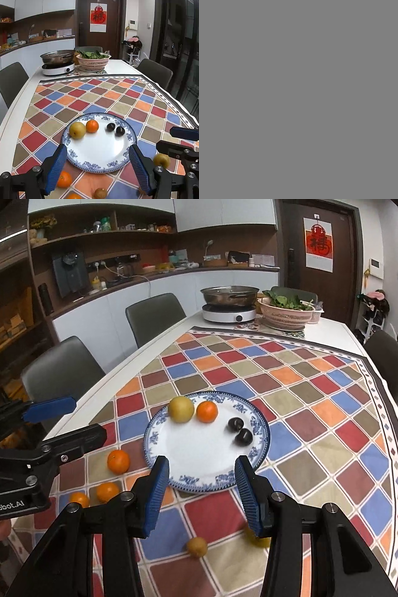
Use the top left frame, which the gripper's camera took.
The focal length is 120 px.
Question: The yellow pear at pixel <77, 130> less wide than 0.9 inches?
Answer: no

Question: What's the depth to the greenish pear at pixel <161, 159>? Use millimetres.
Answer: 240 millimetres

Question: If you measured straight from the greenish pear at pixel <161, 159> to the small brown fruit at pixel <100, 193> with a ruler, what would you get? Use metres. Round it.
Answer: 0.16 metres

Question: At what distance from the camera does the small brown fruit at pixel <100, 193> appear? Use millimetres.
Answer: 200 millimetres

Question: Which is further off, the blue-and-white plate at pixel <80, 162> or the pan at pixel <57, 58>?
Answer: the pan

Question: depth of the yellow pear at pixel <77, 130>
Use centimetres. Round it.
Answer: 31 centimetres

